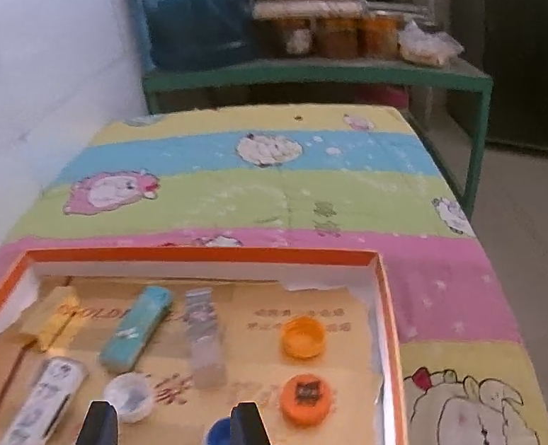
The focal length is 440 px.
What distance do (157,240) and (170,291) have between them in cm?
7.9

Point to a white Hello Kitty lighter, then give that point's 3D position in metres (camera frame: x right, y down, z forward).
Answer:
(42,408), at (-0.142, 0.114, 0.226)

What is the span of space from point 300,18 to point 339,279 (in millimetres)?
806

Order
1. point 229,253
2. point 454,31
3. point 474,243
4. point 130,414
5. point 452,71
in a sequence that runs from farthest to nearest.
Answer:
point 454,31, point 452,71, point 474,243, point 229,253, point 130,414

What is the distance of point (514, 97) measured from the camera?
175.8cm

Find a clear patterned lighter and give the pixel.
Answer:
(204, 328)

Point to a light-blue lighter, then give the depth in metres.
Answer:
(136, 328), 0.284 metres

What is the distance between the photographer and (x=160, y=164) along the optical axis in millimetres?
549

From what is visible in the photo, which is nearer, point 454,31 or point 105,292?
point 105,292

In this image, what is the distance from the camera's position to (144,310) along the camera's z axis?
30.2 centimetres

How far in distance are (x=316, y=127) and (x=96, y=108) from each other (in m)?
0.381

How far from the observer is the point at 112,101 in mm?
780

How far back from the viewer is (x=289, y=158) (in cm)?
54.2

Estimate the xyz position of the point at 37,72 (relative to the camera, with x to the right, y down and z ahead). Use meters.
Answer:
(-0.311, -0.224, 0.523)

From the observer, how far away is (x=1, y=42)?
43.8 centimetres

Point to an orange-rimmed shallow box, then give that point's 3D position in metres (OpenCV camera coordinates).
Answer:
[389,313], at (0.076, 0.055, 0.274)

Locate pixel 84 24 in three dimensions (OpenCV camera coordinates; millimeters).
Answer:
(-305, -363, 662)

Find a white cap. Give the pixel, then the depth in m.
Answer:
(130, 394), 0.239 m

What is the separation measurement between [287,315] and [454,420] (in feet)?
0.456

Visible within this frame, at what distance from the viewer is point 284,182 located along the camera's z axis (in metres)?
0.488

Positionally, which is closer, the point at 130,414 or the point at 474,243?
the point at 130,414

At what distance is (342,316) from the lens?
307mm
